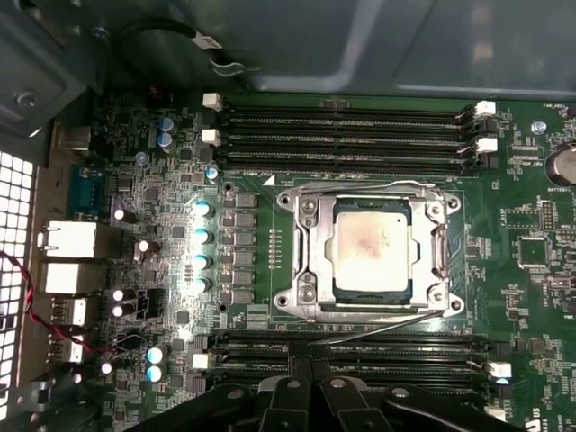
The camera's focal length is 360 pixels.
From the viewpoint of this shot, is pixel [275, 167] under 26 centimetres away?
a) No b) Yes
b
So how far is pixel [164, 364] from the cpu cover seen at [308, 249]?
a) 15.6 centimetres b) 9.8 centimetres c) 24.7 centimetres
b
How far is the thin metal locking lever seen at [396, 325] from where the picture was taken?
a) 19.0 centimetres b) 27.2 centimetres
a
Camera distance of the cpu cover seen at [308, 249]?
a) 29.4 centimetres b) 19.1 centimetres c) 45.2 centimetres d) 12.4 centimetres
b
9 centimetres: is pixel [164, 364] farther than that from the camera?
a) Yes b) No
a
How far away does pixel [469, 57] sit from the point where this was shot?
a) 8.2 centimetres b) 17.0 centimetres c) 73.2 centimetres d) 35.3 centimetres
b
